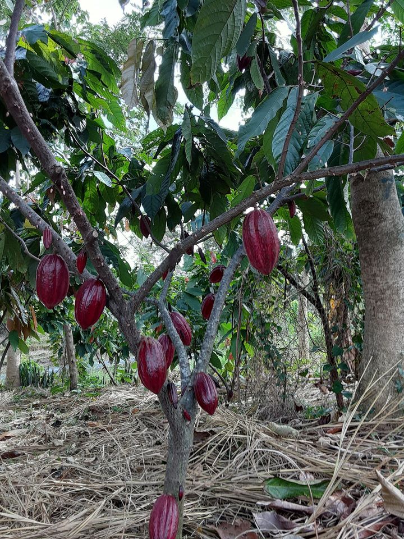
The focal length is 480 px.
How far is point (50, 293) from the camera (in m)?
1.351
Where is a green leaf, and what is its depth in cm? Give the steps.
Position in the image: (165, 88)
Opposite edges: (163, 127), (170, 45)
Apparent size = √((170 − 163)² + (127 − 45)²) = 82 px
True size ≈ 24.5 cm
Distance from the camera = focal length × true size / apparent size = 480 × 24.5 / 82 = 143.4 cm
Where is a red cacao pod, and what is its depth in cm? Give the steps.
Position in the image: (261, 241)
Opposite edges: (255, 209), (266, 274)
Apparent size = √((266 − 255)² + (274 − 209)²) = 66 px
True size ≈ 16.7 cm
Distance from the camera = focal length × true size / apparent size = 480 × 16.7 / 66 = 121.5 cm
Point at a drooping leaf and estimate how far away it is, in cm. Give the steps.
Position in the image: (261, 117)
Opposite edges: (235, 156), (285, 86)
Apparent size = √((285 − 235)² + (156 − 86)²) = 86 px
True size ≈ 21.8 cm
Distance from the camera = focal length × true size / apparent size = 480 × 21.8 / 86 = 121.7 cm
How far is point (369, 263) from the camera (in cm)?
201.2
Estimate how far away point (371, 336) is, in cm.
200.3
